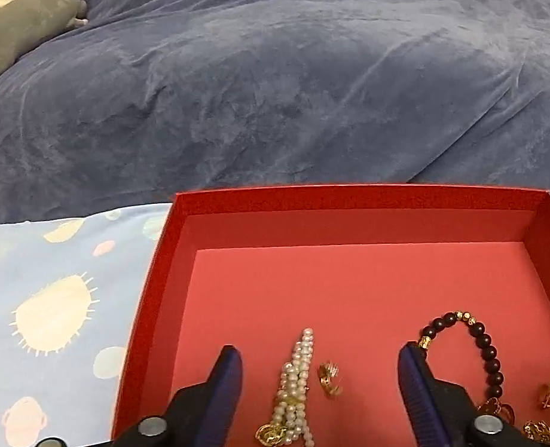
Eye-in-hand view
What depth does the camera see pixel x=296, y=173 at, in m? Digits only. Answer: 0.685
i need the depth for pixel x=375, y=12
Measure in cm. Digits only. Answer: 67.7
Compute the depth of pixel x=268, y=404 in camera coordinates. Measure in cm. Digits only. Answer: 17.0
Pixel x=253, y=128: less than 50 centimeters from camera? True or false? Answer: false
